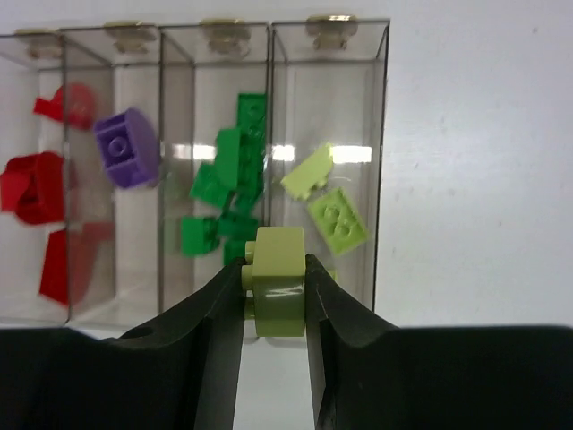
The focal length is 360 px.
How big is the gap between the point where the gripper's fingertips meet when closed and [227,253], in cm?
13.4

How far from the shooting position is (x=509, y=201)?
11.13 inches

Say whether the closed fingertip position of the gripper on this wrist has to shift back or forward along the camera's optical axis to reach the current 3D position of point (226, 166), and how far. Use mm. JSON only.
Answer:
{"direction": "forward", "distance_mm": 112}

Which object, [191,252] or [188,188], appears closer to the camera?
[191,252]

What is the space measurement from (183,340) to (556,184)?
318 mm

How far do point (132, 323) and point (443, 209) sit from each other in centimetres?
30.3

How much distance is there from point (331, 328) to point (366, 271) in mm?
237

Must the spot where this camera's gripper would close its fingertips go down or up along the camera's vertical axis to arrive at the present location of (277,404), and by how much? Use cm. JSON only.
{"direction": "down", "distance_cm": 15.3}

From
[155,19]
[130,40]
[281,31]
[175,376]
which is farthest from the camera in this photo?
[155,19]

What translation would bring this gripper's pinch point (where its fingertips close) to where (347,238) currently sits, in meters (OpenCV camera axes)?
(0.053, -0.002, 0.133)

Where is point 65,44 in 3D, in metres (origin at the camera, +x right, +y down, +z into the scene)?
(-0.168, -0.130, 0.263)

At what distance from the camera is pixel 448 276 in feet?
0.963

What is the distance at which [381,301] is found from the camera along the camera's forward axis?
0.303 m

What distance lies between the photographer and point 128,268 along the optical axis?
13.13 inches

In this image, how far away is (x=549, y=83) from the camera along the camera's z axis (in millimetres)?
272

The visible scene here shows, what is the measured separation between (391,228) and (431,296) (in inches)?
2.59

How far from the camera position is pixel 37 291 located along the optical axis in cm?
35.0

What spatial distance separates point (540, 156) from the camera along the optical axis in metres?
0.277

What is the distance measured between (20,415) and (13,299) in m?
0.419

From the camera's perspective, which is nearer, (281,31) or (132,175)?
(281,31)

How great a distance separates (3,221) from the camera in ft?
1.145

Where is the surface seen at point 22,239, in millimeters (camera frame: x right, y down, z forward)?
(-264, 22, 348)

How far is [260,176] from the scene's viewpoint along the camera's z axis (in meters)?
0.286

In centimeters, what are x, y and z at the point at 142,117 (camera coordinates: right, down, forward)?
(-12.5, -8.6, 30.2)

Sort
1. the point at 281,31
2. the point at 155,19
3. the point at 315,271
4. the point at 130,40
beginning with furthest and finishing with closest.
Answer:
1. the point at 155,19
2. the point at 130,40
3. the point at 281,31
4. the point at 315,271

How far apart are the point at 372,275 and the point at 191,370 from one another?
25.7cm

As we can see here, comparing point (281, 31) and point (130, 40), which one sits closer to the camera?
point (281, 31)
